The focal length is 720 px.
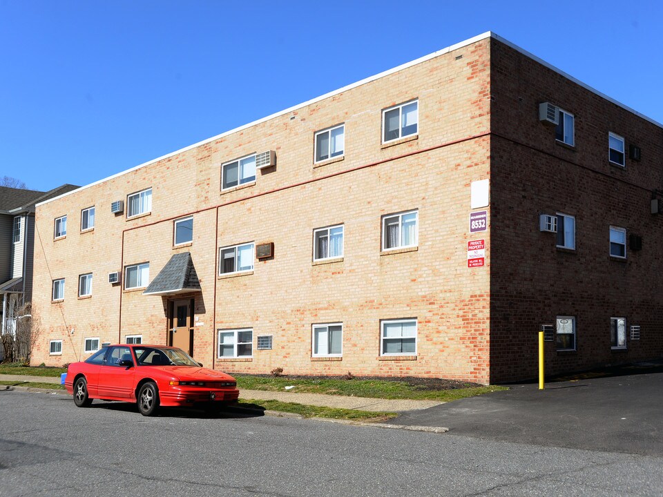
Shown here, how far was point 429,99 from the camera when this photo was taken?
18540 mm

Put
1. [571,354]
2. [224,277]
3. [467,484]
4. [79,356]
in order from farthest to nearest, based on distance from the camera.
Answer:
[79,356] > [224,277] > [571,354] > [467,484]

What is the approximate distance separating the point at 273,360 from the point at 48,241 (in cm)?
1766

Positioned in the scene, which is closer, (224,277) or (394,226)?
(394,226)

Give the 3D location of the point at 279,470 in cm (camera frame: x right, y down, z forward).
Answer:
(-58, 249, 810)

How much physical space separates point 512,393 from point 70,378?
31.6 ft

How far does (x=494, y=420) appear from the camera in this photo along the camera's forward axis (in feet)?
39.4

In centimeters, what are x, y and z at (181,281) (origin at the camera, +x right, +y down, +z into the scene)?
(-513, 113, 2478)

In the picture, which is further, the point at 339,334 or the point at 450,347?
the point at 339,334

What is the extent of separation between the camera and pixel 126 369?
14752 mm

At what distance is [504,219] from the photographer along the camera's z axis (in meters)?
17.2

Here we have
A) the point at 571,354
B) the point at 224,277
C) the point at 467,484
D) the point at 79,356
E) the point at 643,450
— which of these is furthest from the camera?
the point at 79,356

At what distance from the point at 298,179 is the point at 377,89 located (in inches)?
150

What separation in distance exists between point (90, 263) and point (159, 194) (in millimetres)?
6142

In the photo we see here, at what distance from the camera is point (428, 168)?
1829 cm

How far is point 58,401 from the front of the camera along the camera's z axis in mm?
17494

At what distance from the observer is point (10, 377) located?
87.3 feet

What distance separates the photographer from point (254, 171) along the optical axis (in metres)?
23.8

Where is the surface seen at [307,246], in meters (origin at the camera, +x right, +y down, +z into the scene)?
(-0.70, -0.05, 21.36)

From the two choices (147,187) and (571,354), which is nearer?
(571,354)

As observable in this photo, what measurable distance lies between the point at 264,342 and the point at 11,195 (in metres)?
31.8

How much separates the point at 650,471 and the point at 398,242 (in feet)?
38.0

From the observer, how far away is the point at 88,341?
30840 millimetres
